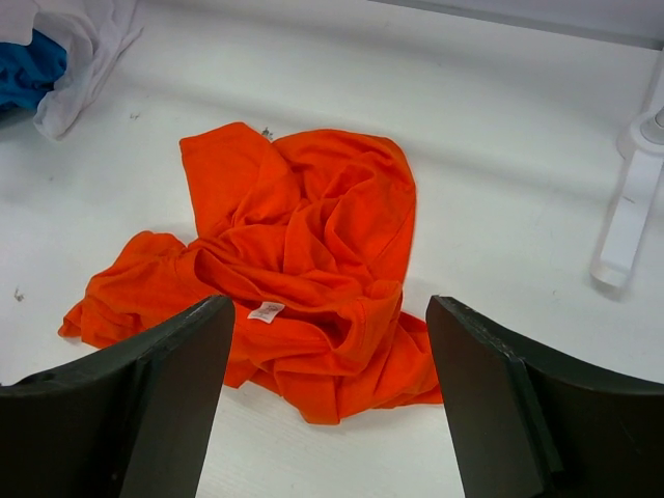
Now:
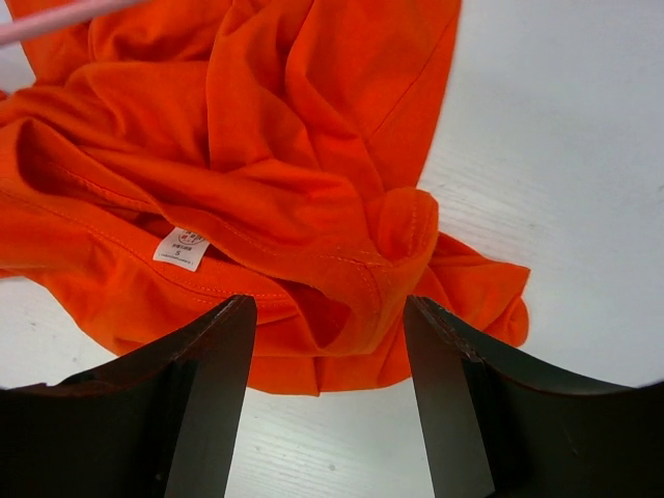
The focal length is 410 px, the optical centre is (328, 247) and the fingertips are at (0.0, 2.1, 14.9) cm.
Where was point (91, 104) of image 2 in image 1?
[228, 245]
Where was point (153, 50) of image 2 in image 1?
[261, 222]
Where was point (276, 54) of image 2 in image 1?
[320, 222]
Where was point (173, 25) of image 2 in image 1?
[272, 212]
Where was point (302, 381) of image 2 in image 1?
[327, 407]
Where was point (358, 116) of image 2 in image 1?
[363, 254]
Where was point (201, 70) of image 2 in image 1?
[284, 228]
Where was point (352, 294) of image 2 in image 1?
[351, 311]
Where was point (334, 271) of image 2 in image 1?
[342, 303]
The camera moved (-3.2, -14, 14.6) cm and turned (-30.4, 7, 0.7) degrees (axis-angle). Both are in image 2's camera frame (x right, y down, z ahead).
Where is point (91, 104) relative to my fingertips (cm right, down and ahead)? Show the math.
Match in image 1: (228, 245)
Lens distortion: small
Without the rotation = (228, 245) rotated by (30.4, -7, -0.7) degrees = (148, 0)
Parallax in y = 0 - 104 = -104 px
Pixels from centre = 0 - 247 = -247 px
Depth = (focal length * move down - pixels from centre * move ahead) / parallax = (410 * (-14) - (-247) * 14.6) / (-104) = (-5740 - (-3606.2)) / (-104) = -2133.8 / (-104) = 20.5 cm
Right of the camera ~ -12.0 cm
Down from the camera ~ -7.3 cm
Offset = (right, down, depth) - fingertips = (-12.0, -7.3, 20.5) - (0.0, 2.1, 14.9) = (-12.0, -9.4, 5.6) cm
Is that point where the fingertips would close? no
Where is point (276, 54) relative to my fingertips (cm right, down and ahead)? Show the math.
Match in image 1: (320, 222)
Lens distortion: small
Without the rotation = (320, 222) rotated by (30.4, -7, -0.7) degrees = (259, -30)
Parallax in y = -30 - 54 = -84 px
Pixels from centre = -30 - 247 = -277 px
Depth = (focal length * move down - pixels from centre * move ahead) / parallax = (410 * (-14) - (-277) * 14.6) / (-84) = (-5740 - (-4044.2)) / (-84) = -1695.8 / (-84) = 20.2 cm
Right of the camera = (x - centre x) * depth / focal length = (276 - 328) * 20.2 / 410 = -2.6 cm
Down from the camera = (y - centre y) * depth / focal length = (54 - 247) * 20.2 / 410 = -9.5 cm
Offset = (right, down, depth) - fingertips = (-2.6, -9.5, 20.2) - (0.0, 2.1, 14.9) = (-2.6, -11.6, 5.3) cm
Is that point where the fingertips would close? no
